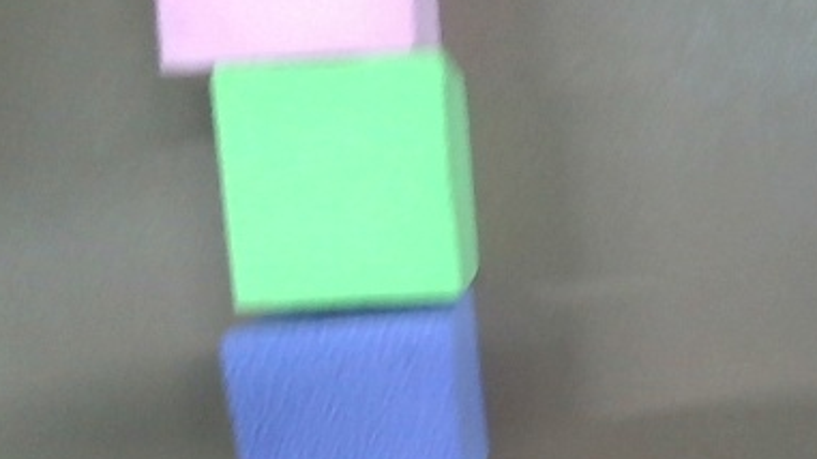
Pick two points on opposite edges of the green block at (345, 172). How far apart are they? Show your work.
Actual size ≈ 5.7 cm
Opposite edges: (337, 62), (355, 306)
Size in pixels = √((355 - 337)² + (306 - 62)²) = 245 px
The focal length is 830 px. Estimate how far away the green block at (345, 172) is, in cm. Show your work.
Distance from the camera = focal length × actual size / size in pixels = 830 × 5.7 / 245 = 19.3 cm
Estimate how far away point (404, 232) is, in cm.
19.7
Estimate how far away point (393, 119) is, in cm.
19.2
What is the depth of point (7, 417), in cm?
28.0
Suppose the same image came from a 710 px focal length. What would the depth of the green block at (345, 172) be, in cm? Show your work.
Distance from the camera = focal length × actual size / size in pixels = 710 × 5.7 / 245 = 16.5 cm
